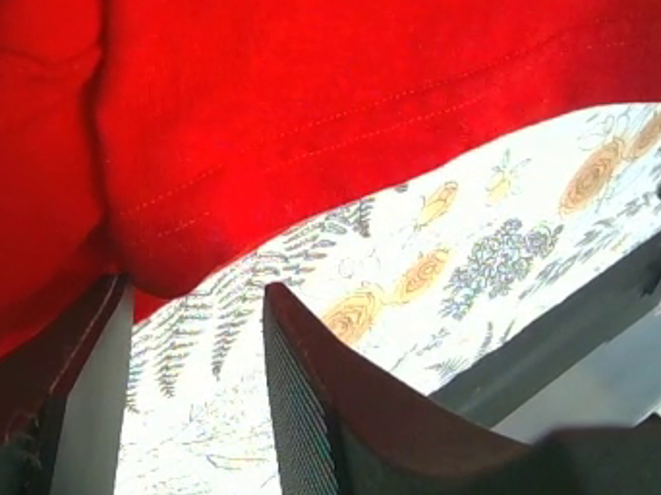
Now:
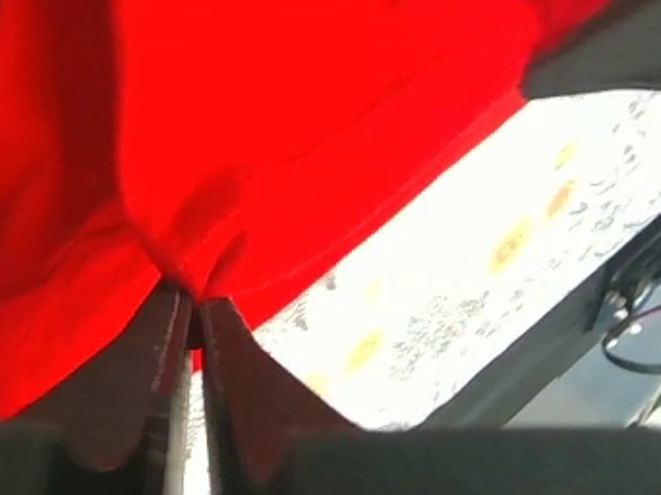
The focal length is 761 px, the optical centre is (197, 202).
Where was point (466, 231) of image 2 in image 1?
[553, 147]
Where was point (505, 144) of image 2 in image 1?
hidden
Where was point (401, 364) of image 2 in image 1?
[457, 298]
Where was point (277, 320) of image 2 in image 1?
[334, 216]
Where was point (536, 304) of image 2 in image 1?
[603, 253]
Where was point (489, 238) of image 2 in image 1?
[574, 163]
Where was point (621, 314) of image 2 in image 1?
out of view
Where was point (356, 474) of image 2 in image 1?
on the gripper
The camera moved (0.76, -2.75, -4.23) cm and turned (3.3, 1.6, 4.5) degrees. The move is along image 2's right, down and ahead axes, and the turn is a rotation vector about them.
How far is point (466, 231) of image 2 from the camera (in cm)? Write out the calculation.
Same point in image 1: (553, 147)
Lens distortion: small
Without the rotation = (553, 147) rotated by (-3.3, -1.6, -4.5) degrees = (523, 165)
Shift in y = 165 - 231 = -66 px
Pixels from centre = 165 - 202 = -37 px
Depth = (focal length * move down - pixels from centre * move ahead) / shift = (761 * (-2.75) - (-37) * (-4.23)) / (-66) = (-2092.75 - 156.51) / (-66) = -2249.26 / (-66) = 34.1 cm
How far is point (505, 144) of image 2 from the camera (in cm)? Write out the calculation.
Same point in image 1: hidden, so can't triangulate
Depth by eye ~ 31.6 cm
